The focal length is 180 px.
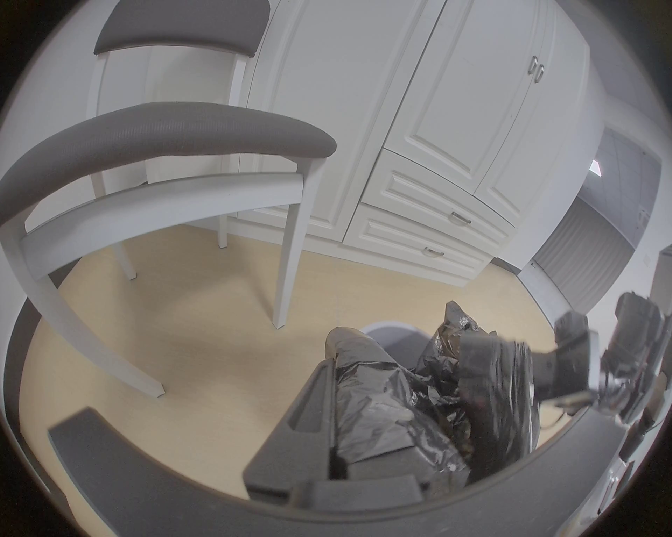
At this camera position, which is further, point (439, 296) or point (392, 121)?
point (439, 296)

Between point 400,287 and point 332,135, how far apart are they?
0.619 m

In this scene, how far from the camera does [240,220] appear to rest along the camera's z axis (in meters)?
0.604

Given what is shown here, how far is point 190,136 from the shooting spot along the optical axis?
83 millimetres

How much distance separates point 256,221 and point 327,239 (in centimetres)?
27.3

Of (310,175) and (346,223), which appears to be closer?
(310,175)

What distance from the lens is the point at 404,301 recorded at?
0.689m

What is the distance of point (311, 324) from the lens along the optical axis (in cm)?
49.7

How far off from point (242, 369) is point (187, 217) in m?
0.356

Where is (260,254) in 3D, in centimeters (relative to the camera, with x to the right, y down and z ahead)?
(-27.5, -5.4, 62.8)

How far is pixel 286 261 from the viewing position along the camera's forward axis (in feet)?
1.003

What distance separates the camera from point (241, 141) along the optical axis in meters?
0.112

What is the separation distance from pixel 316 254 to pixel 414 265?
0.447 m

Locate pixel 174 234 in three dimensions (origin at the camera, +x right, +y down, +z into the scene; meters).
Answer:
(-0.626, -0.136, 0.549)

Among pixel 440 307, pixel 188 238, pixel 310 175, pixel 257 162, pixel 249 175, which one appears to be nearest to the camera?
pixel 249 175

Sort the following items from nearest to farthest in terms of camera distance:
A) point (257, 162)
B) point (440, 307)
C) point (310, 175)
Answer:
point (310, 175), point (257, 162), point (440, 307)

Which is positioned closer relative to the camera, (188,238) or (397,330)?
(397,330)

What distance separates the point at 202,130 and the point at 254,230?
599mm

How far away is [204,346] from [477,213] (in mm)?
991

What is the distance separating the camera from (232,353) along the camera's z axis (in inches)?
14.34

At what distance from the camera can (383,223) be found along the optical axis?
635 mm

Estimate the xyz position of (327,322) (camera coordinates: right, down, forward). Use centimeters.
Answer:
(-2.6, 15.4, 51.7)

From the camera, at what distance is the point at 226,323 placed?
1.350ft
